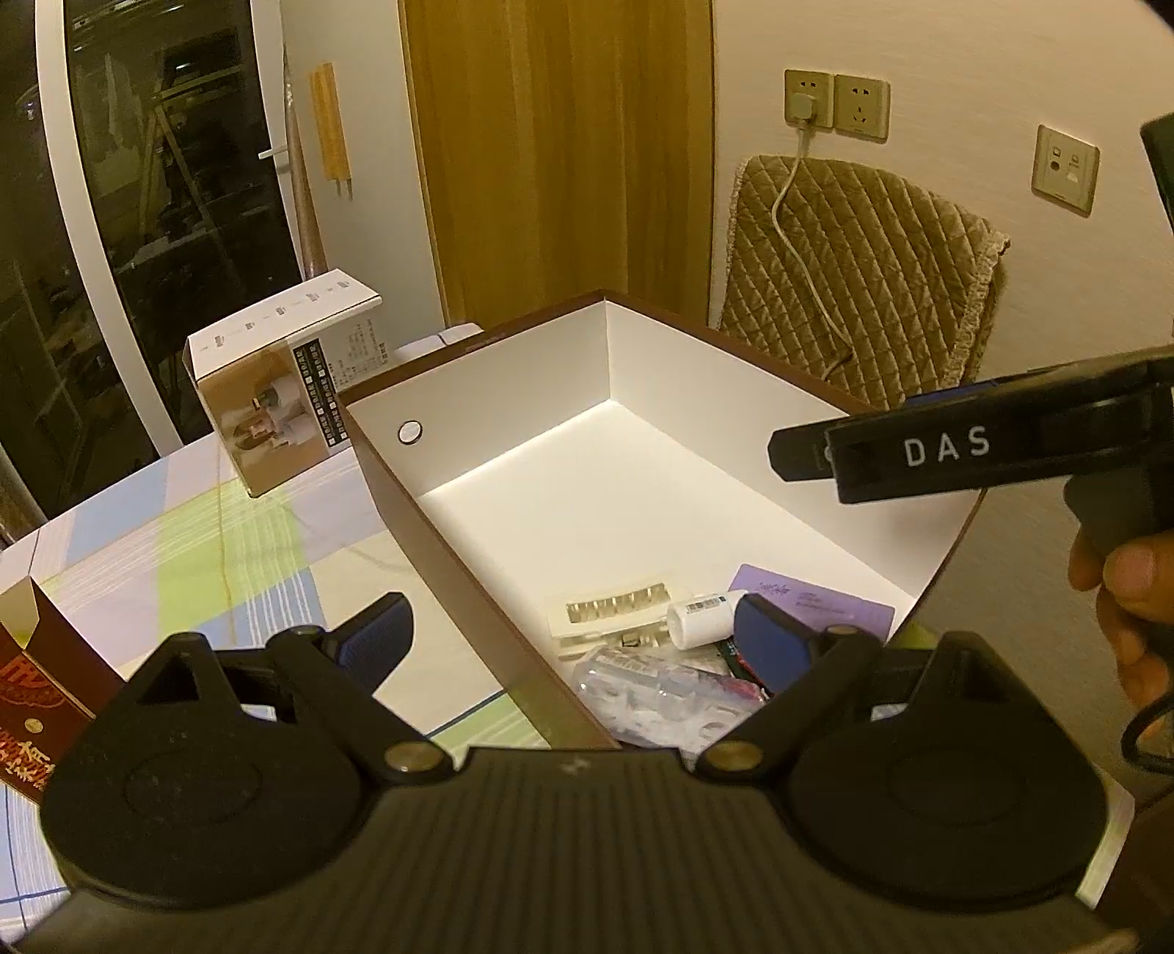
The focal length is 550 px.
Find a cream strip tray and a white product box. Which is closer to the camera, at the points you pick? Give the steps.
Cream strip tray: at (617, 610), depth ≈ 31.7 cm
White product box: at (279, 397), depth ≈ 42.9 cm
Depths: 31.7 < 42.9
Answer: cream strip tray
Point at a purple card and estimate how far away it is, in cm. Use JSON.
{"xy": [815, 602], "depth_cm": 31.4}
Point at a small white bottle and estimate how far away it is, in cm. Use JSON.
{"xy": [701, 621], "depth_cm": 29.0}
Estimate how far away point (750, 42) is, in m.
0.628
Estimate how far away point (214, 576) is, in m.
0.384
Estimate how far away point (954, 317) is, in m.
0.538
